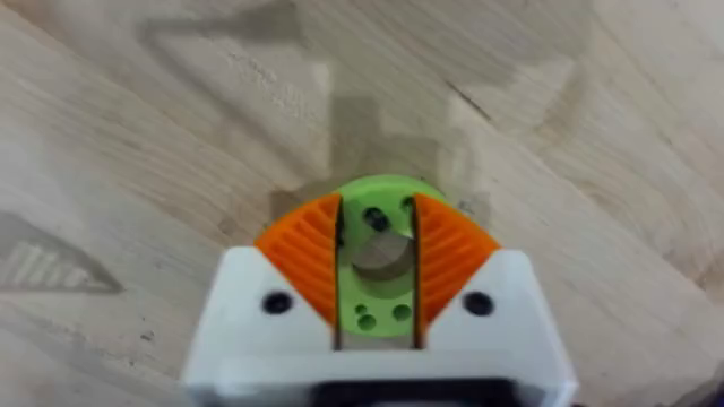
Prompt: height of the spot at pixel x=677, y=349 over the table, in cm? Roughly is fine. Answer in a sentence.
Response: The spot at pixel x=677, y=349 is 0 centimeters above the table.

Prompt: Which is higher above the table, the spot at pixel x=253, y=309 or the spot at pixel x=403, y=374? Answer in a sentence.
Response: Of the spot at pixel x=253, y=309 and the spot at pixel x=403, y=374, the spot at pixel x=403, y=374 is higher.

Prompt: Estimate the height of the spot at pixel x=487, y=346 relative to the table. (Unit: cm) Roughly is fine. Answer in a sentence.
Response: The spot at pixel x=487, y=346 is 13 centimeters above the table.

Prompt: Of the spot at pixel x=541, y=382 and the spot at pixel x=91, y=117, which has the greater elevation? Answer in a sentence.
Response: Of the spot at pixel x=541, y=382 and the spot at pixel x=91, y=117, the spot at pixel x=541, y=382 is higher.

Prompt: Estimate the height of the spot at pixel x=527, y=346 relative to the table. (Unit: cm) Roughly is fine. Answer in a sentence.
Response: Measured up from the table, the spot at pixel x=527, y=346 is at 14 centimeters.

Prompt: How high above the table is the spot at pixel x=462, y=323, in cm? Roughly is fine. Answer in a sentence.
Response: Measured up from the table, the spot at pixel x=462, y=323 is at 13 centimeters.

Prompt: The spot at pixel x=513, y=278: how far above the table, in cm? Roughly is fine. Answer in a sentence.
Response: The spot at pixel x=513, y=278 is 12 centimeters above the table.

